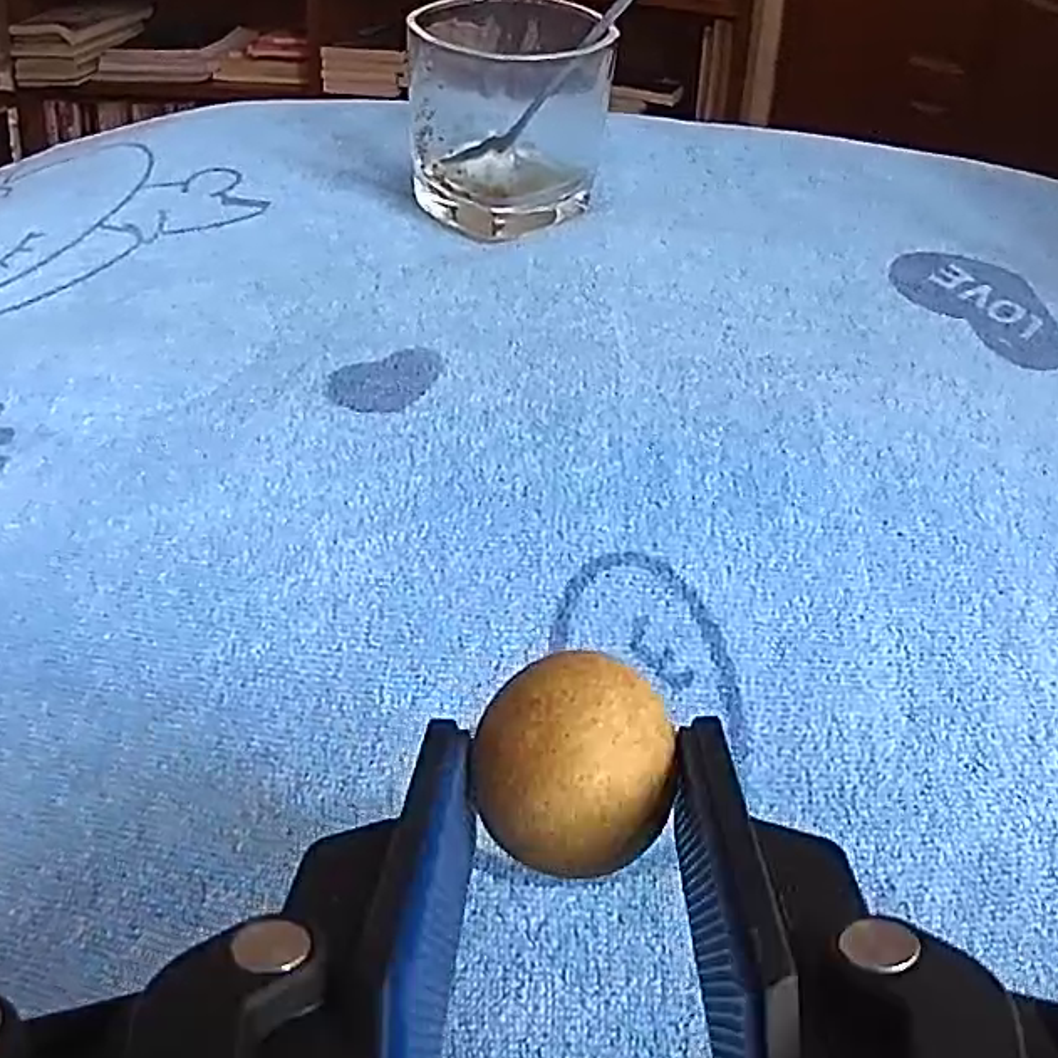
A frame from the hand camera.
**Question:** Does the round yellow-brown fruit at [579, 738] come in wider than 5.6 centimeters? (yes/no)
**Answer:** no

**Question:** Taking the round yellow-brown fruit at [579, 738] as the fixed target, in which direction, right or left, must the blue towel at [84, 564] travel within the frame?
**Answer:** right

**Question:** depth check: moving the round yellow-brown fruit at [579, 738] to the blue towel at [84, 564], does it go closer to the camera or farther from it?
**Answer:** farther

